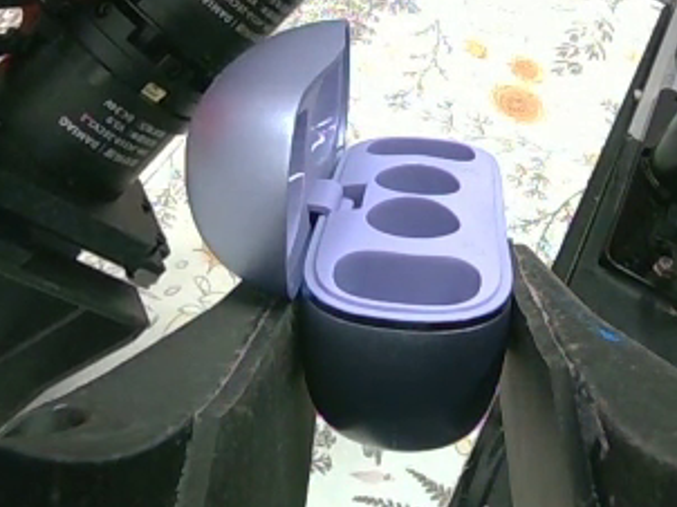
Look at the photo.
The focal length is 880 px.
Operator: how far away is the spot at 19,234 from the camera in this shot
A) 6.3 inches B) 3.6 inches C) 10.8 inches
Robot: C) 10.8 inches
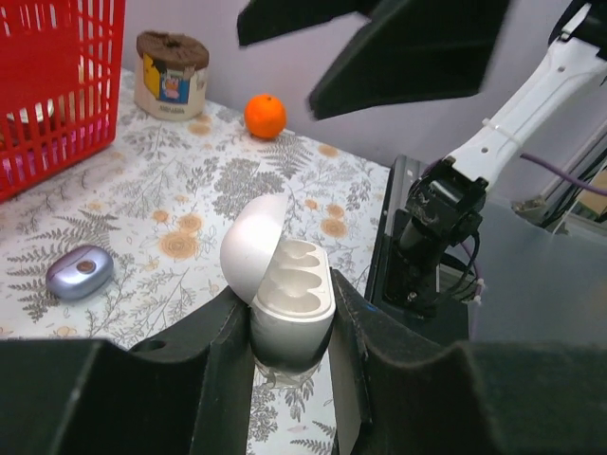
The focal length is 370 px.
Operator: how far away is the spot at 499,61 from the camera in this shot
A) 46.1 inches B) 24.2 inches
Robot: B) 24.2 inches
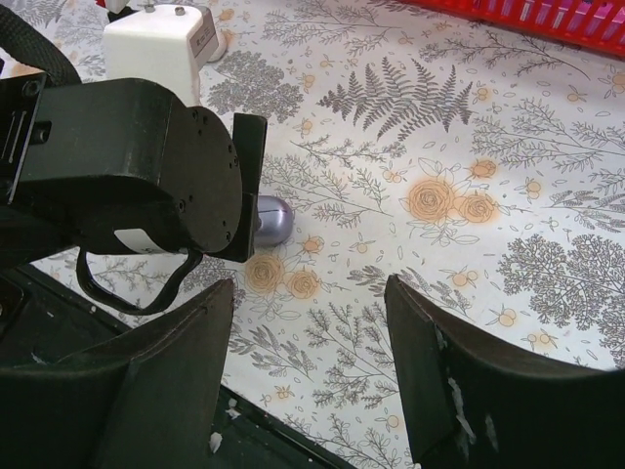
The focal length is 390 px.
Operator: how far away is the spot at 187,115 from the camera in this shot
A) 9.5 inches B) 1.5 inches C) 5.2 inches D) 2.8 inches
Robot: C) 5.2 inches
